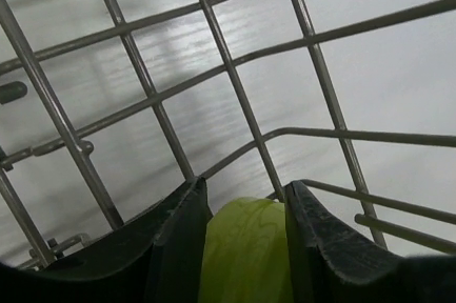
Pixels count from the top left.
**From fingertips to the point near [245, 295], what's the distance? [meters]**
Approximately 0.039 m

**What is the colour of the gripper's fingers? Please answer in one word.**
Black

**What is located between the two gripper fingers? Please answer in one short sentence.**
A yellow-green object is between the two gripper fingers.

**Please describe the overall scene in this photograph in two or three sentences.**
The photograph shows a close view of a grey wire rack above a smooth, pale surface. At the bottom, two dark gripper fingers are positioned on either side of a yellow-green object. Parts of the image are dim, particularly along the lower edge.

